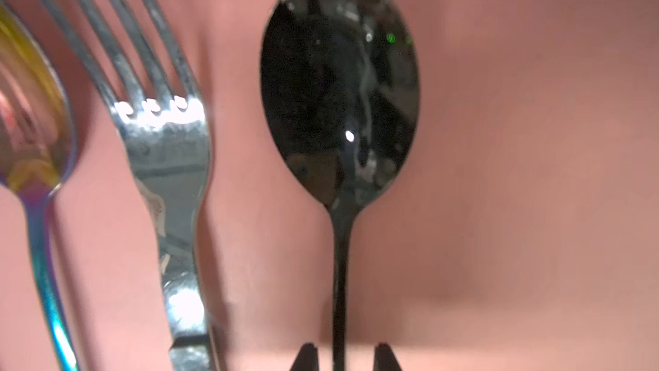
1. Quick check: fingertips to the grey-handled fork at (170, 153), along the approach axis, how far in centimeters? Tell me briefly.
Estimated 1.7cm.
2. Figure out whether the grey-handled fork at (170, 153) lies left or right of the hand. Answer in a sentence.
The answer is left.
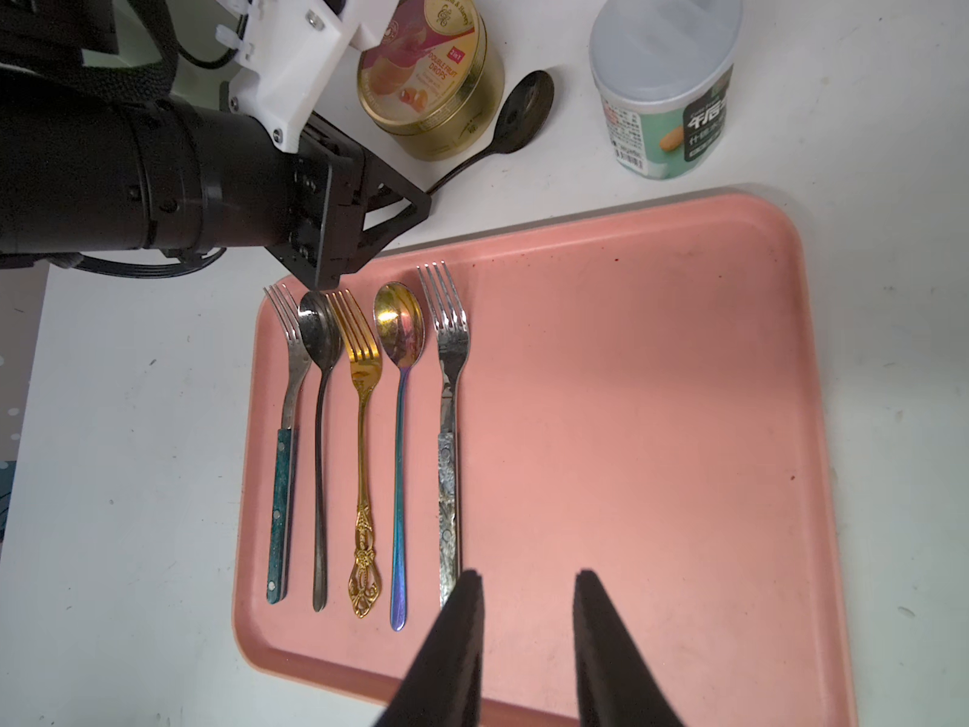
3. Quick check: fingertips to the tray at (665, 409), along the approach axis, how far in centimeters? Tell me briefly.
Estimated 13.0cm.
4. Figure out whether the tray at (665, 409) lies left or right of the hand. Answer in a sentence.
The answer is right.
